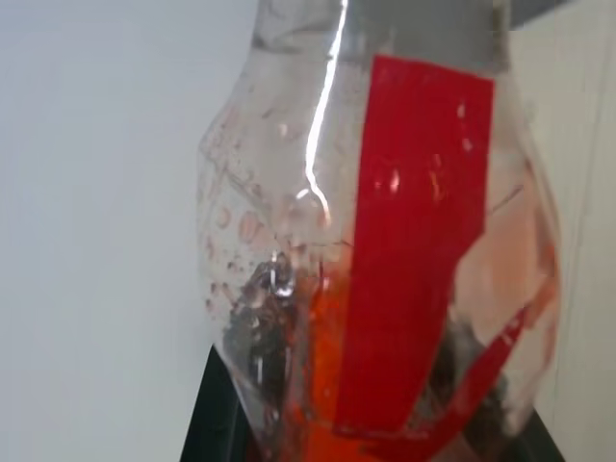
(1) Figure out the depth difference between the surface at [130, 265] and the closer surface at [609, 86]
a) 8 inches b) 4 inches c) 1 inch d) 2 inches
Solution: b
(2) Would the surface at [594, 207] be farther from the viewpoint than the surface at [581, 86]?
a) Yes b) No
Solution: b
(3) So how far is the surface at [130, 265] from the surface at [599, 132]?
a) 22 inches b) 43 inches c) 82 inches d) 12 inches
Solution: a
(4) Tell me if the surface at [575, 138] is beyond 40 inches from the camera.
a) No b) Yes
Solution: a
(5) Are the camera and the surface at [599, 132] more than 9 inches apart?
a) No b) Yes
Solution: b
(6) The surface at [609, 193] — depth?
a) 4 inches b) 7 inches c) 13 inches
Solution: c
